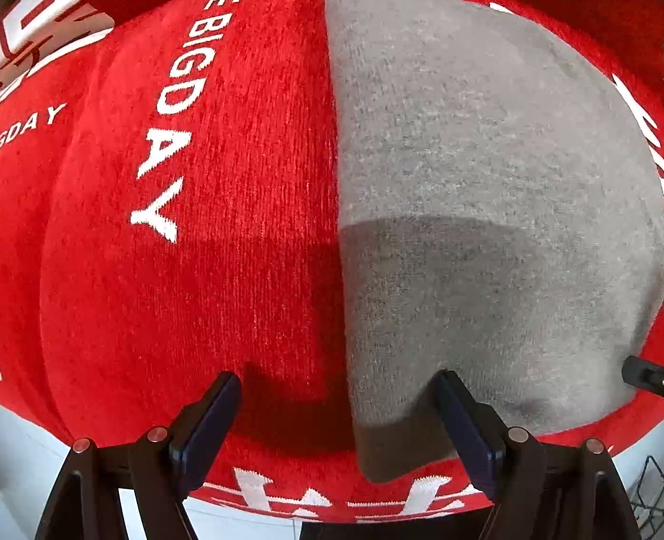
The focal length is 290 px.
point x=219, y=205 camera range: 5.5 inches.
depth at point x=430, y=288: 3.7 inches.
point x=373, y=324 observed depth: 3.8 inches.
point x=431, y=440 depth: 4.0 inches.
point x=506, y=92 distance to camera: 3.4 inches.
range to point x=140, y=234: 5.6 inches.
